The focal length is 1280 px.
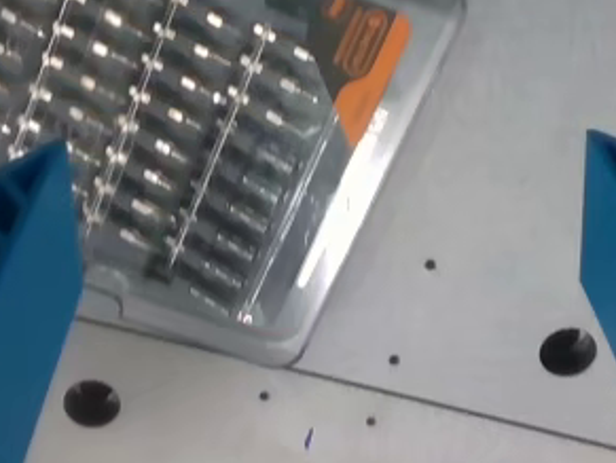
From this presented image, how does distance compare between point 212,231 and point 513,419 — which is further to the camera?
point 513,419

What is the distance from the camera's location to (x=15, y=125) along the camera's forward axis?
35.1 centimetres

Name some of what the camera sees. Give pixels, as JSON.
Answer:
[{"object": "clear plastic screwdriver bit case", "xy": [89, 132]}]

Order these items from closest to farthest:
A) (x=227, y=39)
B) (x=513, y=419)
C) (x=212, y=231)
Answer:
(x=227, y=39)
(x=212, y=231)
(x=513, y=419)

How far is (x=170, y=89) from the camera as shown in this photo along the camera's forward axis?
346mm

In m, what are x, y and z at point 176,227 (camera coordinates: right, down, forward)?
(-0.037, -0.001, 0.364)

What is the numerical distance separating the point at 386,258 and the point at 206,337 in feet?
0.196

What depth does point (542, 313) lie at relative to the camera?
402 mm

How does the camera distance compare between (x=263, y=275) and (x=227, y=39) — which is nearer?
(x=227, y=39)

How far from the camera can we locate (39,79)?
34.5 cm

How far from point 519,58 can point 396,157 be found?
47mm

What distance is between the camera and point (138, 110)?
1.145ft

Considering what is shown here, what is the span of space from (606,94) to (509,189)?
0.040m

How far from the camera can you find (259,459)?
42.8 centimetres

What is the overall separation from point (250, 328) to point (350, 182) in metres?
0.056

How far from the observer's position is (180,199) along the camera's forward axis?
0.360 m

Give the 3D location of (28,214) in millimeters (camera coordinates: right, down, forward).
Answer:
(-29, -2, 135)

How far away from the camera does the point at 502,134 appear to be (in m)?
0.373
